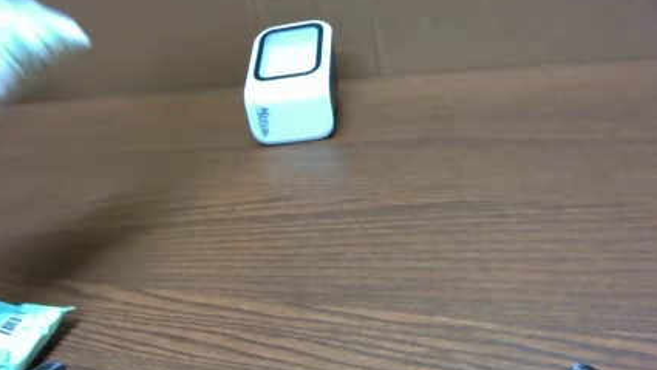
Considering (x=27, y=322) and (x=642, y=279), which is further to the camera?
(x=27, y=322)

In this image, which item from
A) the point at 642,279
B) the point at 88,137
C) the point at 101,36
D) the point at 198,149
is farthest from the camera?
the point at 101,36

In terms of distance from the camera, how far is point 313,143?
53.0 centimetres

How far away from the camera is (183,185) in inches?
20.00

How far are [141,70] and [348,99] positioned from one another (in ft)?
1.13

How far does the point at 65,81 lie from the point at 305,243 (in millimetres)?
623

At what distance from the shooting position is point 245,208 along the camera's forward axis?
451mm

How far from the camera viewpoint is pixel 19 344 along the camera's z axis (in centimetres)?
32.2

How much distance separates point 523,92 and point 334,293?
0.33 metres

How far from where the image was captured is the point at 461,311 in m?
0.31

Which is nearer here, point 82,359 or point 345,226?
point 82,359

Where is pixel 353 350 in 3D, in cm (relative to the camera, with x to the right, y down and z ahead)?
(1.5, 10.0, 29.9)

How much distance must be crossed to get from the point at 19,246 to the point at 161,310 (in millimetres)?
207

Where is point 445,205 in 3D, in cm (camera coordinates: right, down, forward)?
(9.3, 1.6, 40.0)

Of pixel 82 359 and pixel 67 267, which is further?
pixel 67 267

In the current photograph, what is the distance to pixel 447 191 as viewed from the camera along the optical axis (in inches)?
16.37

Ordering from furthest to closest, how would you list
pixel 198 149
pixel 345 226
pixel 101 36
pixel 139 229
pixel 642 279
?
pixel 101 36
pixel 198 149
pixel 139 229
pixel 345 226
pixel 642 279

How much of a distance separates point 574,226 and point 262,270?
226 mm

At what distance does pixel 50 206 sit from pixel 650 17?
2.150ft

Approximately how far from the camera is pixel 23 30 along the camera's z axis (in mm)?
317

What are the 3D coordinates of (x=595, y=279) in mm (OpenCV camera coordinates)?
(166, 59, 312)

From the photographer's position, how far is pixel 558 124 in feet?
1.54

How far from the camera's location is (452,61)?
0.61 metres
